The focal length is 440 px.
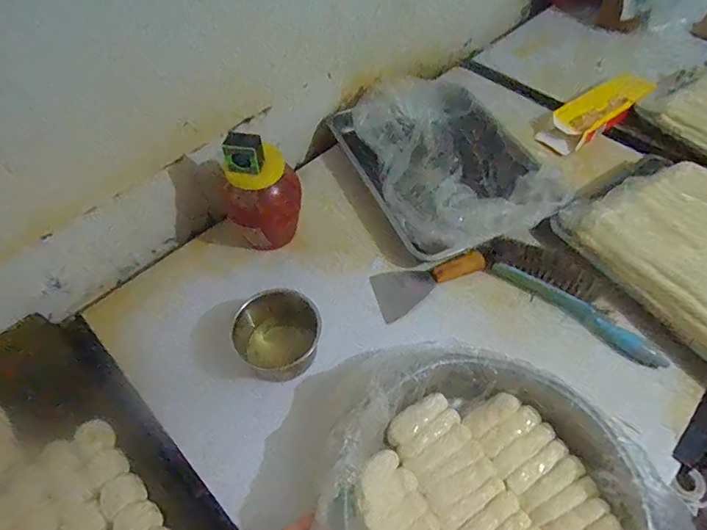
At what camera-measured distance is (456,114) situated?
3.540 feet

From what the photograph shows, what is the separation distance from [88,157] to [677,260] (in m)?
0.943

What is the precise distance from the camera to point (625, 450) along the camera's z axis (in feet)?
1.801

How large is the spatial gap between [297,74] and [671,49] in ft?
3.645

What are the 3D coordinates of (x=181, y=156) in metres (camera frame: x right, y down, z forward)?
(-0.304, -0.192, 0.787)

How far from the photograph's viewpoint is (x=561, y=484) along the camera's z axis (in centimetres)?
57.5

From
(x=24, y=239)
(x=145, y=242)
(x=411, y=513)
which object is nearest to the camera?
(x=411, y=513)

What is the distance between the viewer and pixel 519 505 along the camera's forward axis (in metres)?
0.565

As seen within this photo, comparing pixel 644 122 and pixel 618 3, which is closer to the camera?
pixel 644 122

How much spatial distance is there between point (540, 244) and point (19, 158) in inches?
31.75

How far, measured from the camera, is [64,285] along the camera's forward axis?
803mm

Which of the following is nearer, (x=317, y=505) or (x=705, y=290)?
(x=317, y=505)

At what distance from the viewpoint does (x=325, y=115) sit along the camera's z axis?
1.054 metres

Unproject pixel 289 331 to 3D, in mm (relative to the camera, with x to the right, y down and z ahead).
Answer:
(-101, 105, 703)

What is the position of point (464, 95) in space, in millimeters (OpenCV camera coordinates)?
(277, -426, 1114)

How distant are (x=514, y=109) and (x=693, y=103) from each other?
0.459m

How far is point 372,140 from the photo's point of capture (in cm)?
101.0

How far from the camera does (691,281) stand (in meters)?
0.705

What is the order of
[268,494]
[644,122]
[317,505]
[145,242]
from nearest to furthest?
[317,505] → [268,494] → [145,242] → [644,122]

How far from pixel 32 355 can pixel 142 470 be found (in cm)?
27.1

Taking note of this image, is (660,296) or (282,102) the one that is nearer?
(660,296)

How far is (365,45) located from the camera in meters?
1.070

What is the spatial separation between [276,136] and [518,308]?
0.603m
